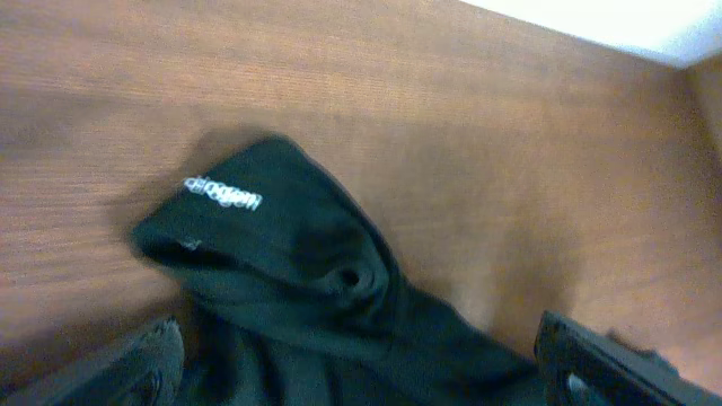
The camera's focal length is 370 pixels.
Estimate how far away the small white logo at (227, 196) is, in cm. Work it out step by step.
True span ~ 4.2 cm
Edges: (184, 182), (258, 206)
Apparent span = sqrt((258 - 184)**2 + (206 - 182)**2) = 78 px
Depth = focal length * true span / apparent span = 370 * 4.2 / 78 = 19.9 cm
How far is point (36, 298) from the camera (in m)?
0.173
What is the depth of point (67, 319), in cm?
17.6
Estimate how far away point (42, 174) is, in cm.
18.6
